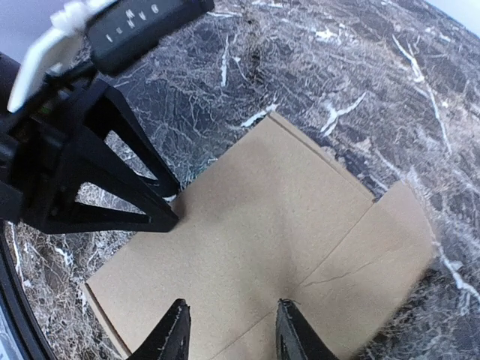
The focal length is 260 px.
Along the approach direction, how far is the cardboard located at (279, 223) past the fingertips?
[A] 22.2 cm [B] 11.8 cm [C] 6.3 cm
[C] 6.3 cm
From the wrist camera, does the cardboard show up left or right of the gripper?
[A] left [B] right
[B] right
